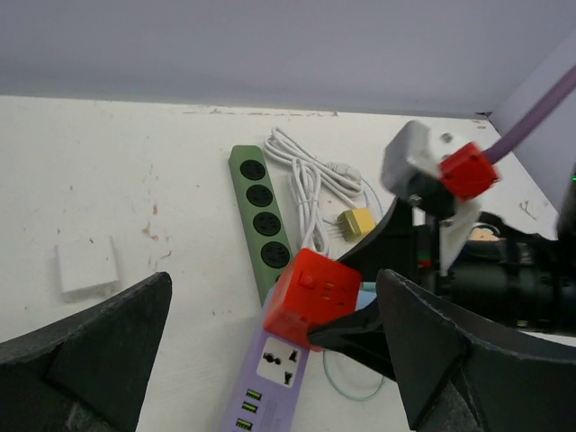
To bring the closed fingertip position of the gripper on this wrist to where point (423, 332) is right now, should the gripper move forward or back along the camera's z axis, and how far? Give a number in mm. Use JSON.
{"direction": "back", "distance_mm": 49}

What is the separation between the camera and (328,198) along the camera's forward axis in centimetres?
55.3

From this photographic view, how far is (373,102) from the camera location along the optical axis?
0.739m

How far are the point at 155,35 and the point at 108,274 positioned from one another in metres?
0.346

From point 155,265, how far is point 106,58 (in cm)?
32.1

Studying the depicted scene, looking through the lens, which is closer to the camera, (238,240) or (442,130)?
(238,240)

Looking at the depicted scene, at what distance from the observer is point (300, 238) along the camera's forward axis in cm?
49.1

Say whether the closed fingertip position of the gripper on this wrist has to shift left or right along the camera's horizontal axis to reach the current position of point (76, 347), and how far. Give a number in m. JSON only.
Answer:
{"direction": "left", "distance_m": 0.042}

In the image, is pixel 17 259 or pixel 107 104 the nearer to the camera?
pixel 17 259

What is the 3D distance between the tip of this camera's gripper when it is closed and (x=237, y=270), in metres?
0.298

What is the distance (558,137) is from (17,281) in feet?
3.278

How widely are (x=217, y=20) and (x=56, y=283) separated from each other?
403 millimetres

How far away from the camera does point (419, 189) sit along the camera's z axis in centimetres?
17.1

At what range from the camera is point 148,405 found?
0.333 metres

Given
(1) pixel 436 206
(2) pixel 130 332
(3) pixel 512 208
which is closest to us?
(2) pixel 130 332

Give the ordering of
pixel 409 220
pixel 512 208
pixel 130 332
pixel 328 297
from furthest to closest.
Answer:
pixel 512 208, pixel 328 297, pixel 409 220, pixel 130 332

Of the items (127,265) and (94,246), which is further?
(127,265)

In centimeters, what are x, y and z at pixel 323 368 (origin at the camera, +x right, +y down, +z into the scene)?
(3.4, 17.3, 40.4)

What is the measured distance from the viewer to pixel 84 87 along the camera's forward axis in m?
0.527

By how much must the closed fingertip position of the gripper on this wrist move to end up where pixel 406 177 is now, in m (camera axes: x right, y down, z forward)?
(0.063, -0.044, 0.021)

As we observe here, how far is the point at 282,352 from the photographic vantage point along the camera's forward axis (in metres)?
0.295

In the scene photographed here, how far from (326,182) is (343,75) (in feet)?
0.775

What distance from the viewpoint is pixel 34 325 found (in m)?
0.339

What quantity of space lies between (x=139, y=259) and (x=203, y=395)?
168 mm

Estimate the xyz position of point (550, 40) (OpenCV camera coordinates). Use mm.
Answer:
(545, -378, 738)

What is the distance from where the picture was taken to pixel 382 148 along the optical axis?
0.664 meters

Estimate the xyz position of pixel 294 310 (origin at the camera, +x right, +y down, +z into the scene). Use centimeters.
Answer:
(0.1, 6.9, 26.3)
